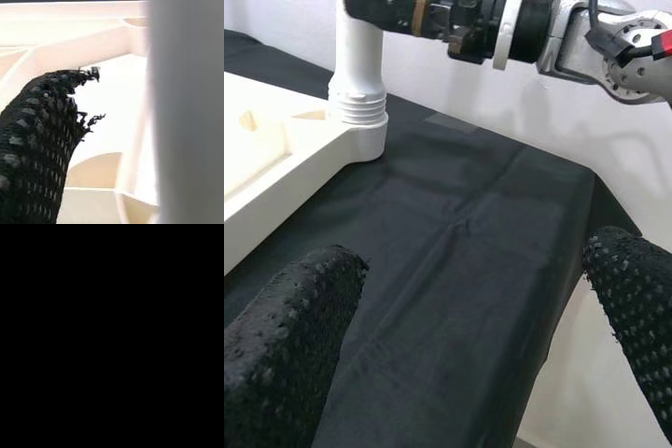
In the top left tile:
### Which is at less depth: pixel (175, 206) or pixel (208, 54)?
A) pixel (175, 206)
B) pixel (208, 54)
B)

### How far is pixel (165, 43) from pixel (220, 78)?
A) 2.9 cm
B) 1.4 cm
B)

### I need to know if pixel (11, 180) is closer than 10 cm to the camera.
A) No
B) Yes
B)

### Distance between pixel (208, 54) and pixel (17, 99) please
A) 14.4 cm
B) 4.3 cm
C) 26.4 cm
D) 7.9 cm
B)

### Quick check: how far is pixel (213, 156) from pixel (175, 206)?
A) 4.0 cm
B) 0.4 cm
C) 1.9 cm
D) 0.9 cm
C)

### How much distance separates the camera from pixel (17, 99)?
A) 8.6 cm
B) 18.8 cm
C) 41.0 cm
A)

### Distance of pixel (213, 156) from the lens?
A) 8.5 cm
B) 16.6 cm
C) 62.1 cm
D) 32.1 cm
A)

